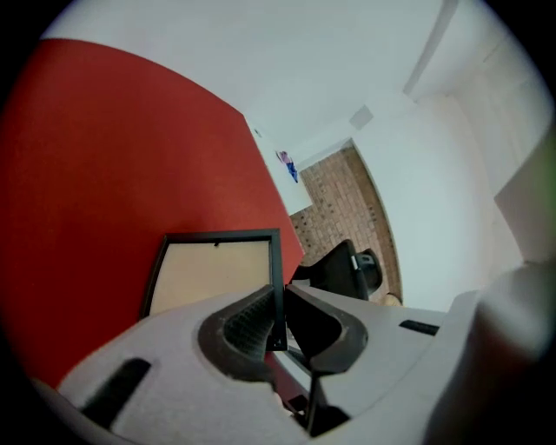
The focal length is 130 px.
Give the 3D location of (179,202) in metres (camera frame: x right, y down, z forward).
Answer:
(-0.157, -0.032, 0.181)

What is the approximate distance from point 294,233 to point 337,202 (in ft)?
3.609

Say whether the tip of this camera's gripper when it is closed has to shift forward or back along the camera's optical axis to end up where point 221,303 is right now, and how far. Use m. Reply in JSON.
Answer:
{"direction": "back", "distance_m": 0.035}

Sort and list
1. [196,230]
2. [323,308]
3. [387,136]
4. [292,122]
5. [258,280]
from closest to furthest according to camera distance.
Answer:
[323,308] < [258,280] < [196,230] < [292,122] < [387,136]

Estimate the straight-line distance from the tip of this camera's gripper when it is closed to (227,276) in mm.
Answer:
56

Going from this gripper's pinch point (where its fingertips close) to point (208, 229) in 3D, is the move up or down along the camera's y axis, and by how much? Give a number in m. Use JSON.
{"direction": "up", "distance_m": 0.041}

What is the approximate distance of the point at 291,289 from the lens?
0.098m

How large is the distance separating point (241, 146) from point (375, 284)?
973mm

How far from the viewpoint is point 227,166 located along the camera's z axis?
32.3 cm

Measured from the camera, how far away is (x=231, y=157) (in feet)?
1.171

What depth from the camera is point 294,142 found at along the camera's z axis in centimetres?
110.6

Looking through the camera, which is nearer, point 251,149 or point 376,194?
point 251,149

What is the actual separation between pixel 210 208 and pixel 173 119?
0.232 meters

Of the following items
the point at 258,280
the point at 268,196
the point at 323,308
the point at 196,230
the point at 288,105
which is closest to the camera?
the point at 323,308

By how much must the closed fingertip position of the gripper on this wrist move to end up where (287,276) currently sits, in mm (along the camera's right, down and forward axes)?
(22, 115, 272)

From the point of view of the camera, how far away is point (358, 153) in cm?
118.1

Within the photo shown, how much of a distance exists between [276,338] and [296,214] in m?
1.568

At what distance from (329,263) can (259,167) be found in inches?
32.56

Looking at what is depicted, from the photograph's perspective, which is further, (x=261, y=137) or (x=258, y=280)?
(x=261, y=137)

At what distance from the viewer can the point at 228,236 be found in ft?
0.415

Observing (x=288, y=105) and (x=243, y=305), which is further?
(x=288, y=105)

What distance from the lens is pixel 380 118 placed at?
2.936 ft

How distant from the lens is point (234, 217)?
0.285m

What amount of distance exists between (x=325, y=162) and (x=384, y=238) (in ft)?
3.731

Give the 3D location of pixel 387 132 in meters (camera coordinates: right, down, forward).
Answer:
(1.135, -0.926, 0.961)

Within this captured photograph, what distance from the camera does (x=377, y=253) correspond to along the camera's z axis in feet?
4.412

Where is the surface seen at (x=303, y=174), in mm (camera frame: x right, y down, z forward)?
(319, -577, 1518)
